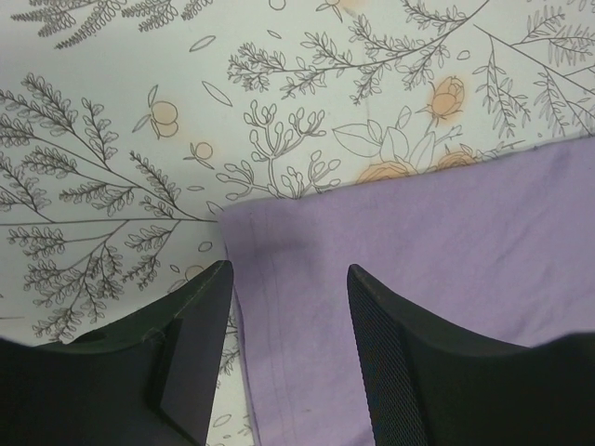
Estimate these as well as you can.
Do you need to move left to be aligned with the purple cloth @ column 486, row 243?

no

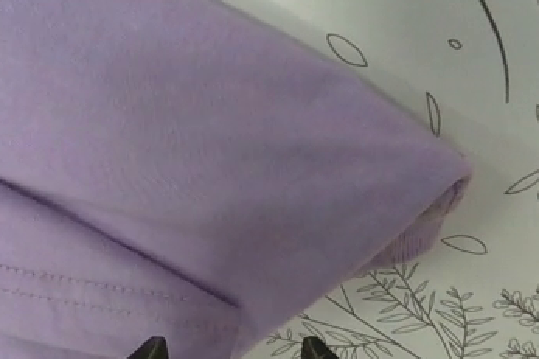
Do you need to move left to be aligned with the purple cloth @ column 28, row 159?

yes

